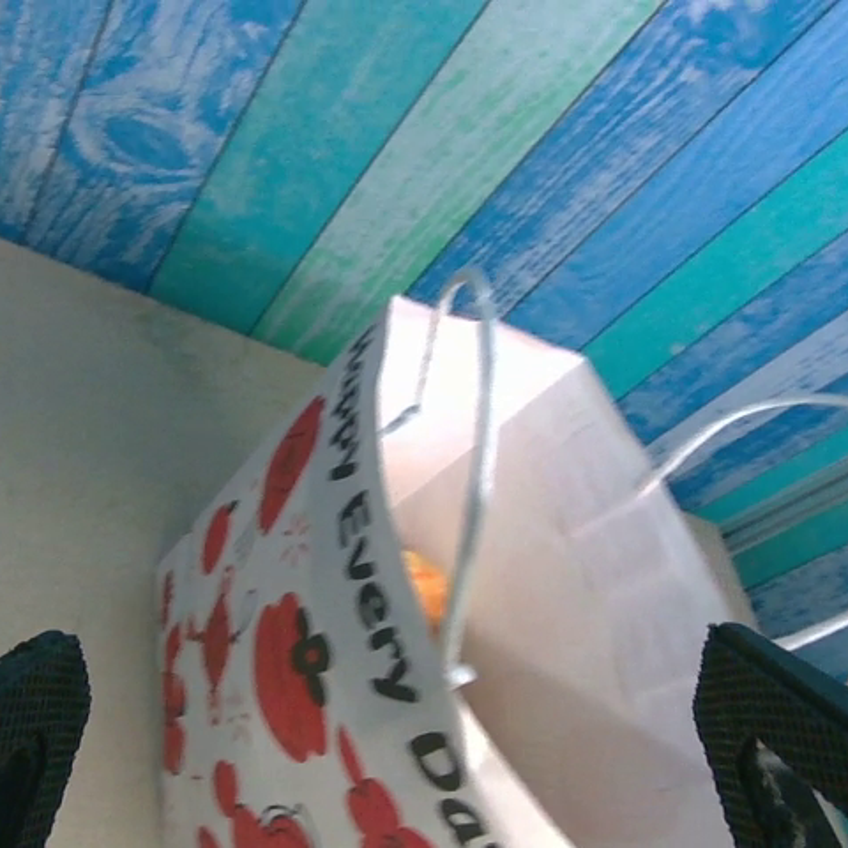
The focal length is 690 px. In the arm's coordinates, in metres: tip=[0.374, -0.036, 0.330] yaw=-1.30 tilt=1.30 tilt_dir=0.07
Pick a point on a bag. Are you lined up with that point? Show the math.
Bag: pixel (322, 728)
Going straight down, the gripper lands: below the image
Offset right in the image ≈ 0.060 m
Offset up in the image ≈ 0.040 m
Image right, in the arm's axes = (cos(yaw), sin(yaw)) = (cos(-1.30), sin(-1.30)) = (0.267, -0.964)
Image up, in the arm's axes = (-sin(yaw), cos(yaw)) = (0.964, 0.267)
Move = offset right × image right + offset up × image up = 0.060 × (0.267, -0.964) + 0.040 × (0.964, 0.267) = (0.055, -0.047) m
Target = tip + move = (0.374, -0.036) + (0.055, -0.047) = (0.429, -0.083) m
Distance to move = √(0.055² + (-0.047)²) = 0.072 m
Lined up (within 0.02 m)? 0.072 ≥ 0.02, so no
